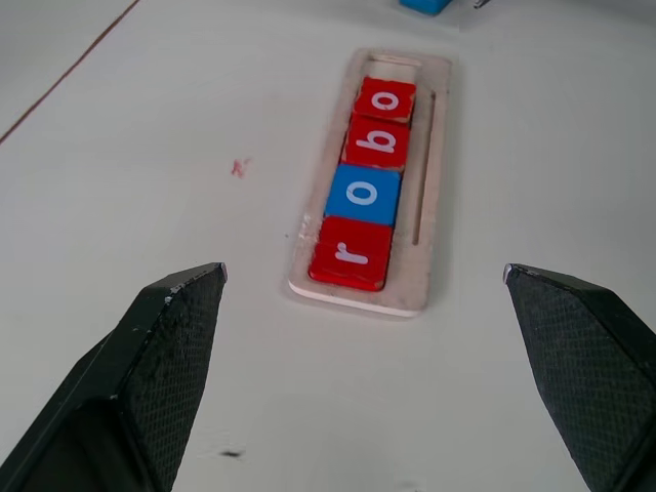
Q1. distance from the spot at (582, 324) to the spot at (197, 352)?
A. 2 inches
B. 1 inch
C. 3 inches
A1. C.

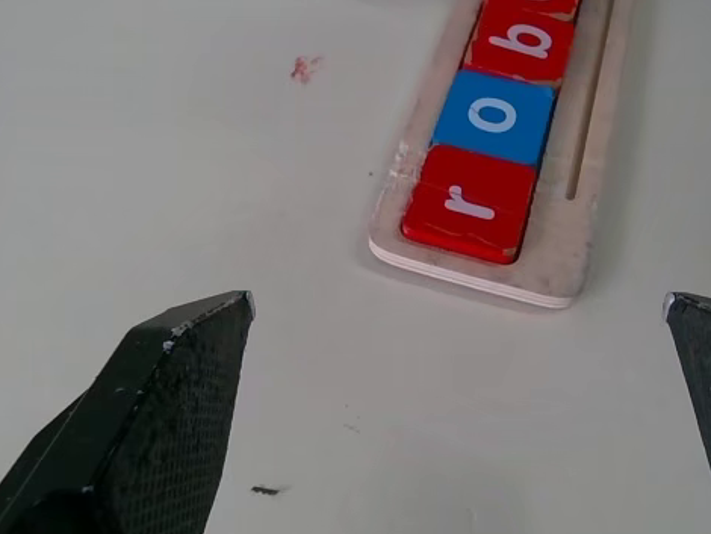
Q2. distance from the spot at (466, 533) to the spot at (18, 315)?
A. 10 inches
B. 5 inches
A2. B.

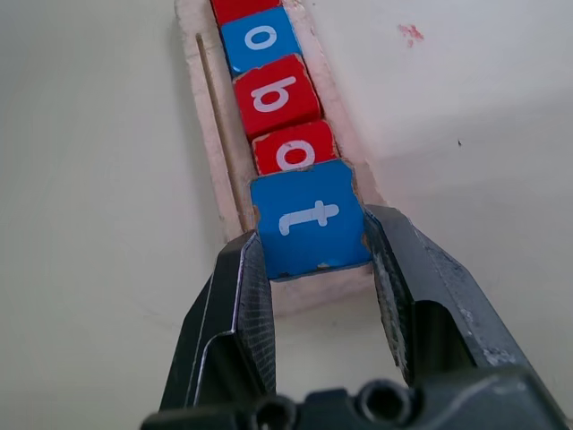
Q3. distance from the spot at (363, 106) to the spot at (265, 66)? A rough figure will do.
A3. 2 inches

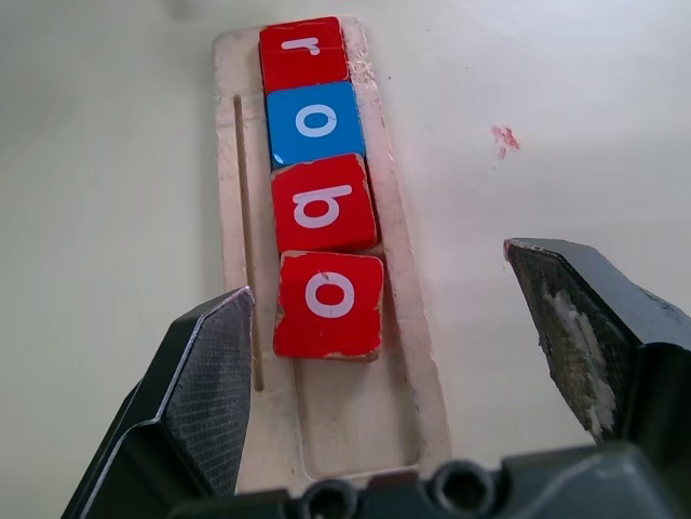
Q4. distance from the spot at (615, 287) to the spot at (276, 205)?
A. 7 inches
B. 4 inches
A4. B.

